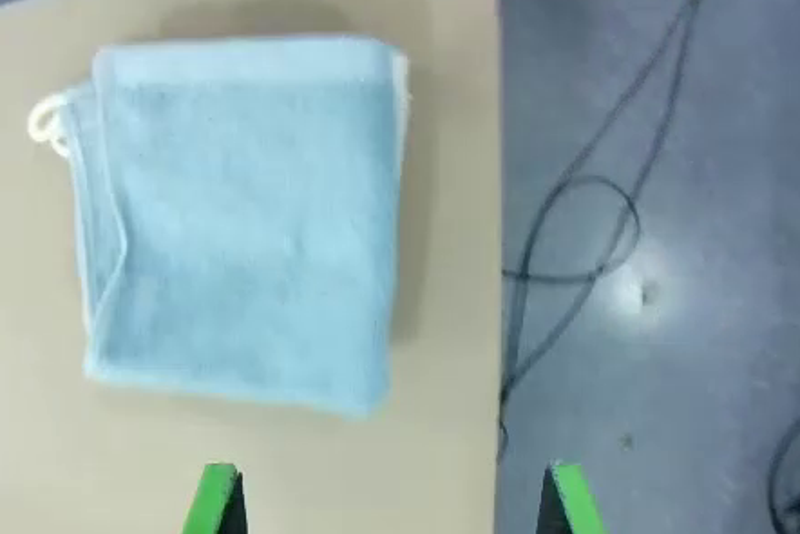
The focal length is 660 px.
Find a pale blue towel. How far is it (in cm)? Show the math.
Position in the image: (245, 219)
Edge pixels: (232, 38), (232, 399)
Size in pixels = 399 - 38 = 361 px
True size ≈ 17.9 cm
Depth = focal length * true size / size in pixels = 660 * 17.9 / 361 = 32.7 cm
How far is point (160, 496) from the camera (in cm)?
42.9
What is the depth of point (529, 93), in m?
1.151
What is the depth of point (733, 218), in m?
1.173
